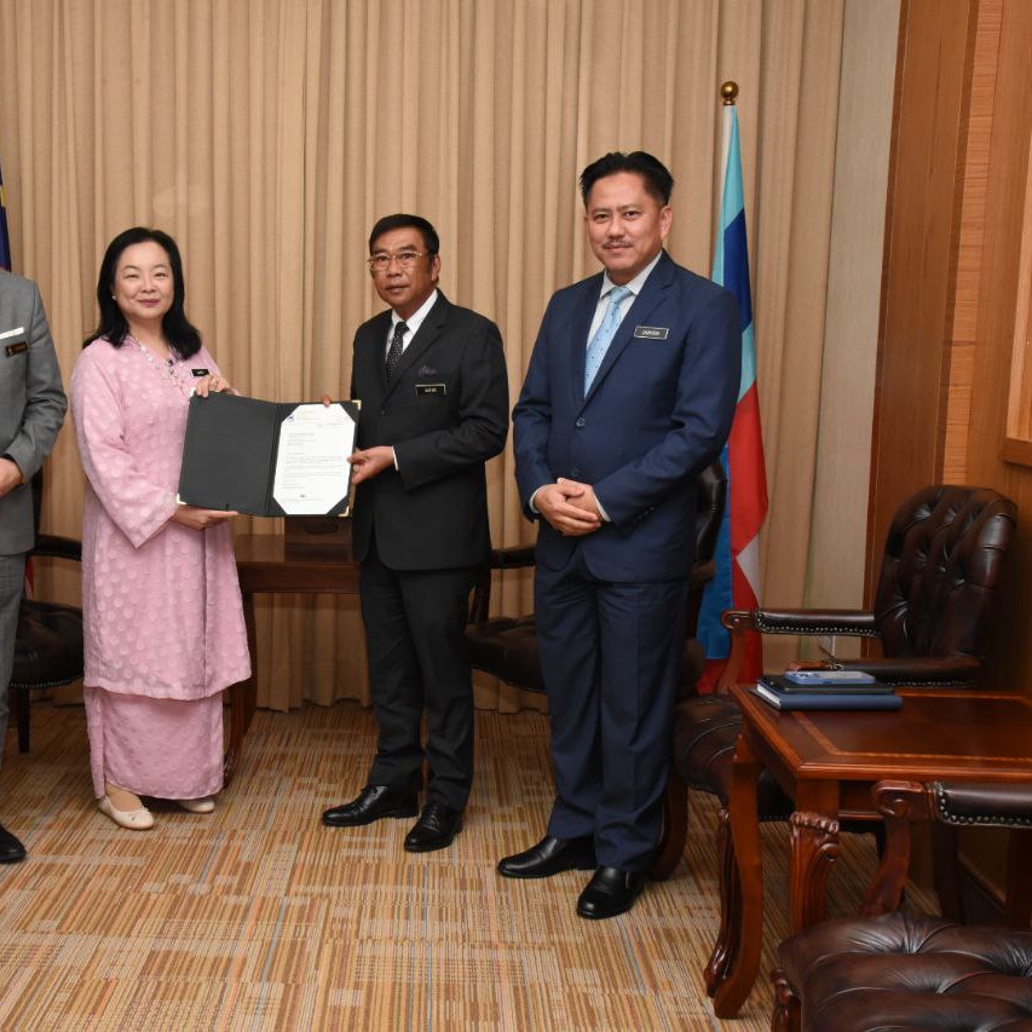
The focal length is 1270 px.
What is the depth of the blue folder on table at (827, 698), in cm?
243.4
